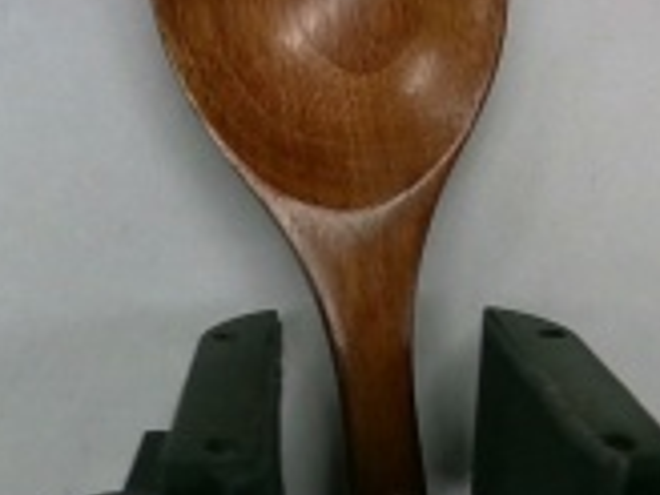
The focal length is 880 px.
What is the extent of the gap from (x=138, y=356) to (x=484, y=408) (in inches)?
1.72

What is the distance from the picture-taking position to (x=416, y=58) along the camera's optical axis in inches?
3.62

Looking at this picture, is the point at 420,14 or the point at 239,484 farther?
the point at 420,14

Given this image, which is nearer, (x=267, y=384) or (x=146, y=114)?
(x=267, y=384)

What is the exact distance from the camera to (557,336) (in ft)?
0.289

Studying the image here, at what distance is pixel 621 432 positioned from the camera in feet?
0.231

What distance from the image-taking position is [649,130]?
0.379 feet

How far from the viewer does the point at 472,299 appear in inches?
4.40

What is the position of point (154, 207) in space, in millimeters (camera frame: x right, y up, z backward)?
(-22, 5, -109)

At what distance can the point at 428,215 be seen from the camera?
92mm

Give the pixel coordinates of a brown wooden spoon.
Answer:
(332, 22)

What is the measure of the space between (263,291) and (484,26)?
0.041m

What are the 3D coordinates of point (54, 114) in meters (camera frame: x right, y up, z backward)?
(-0.034, 0.016, -0.109)

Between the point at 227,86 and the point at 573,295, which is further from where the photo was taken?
the point at 573,295

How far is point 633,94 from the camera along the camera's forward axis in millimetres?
116

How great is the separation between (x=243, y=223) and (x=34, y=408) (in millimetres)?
35

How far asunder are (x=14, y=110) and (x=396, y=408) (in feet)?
0.197

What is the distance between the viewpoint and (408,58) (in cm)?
9.2
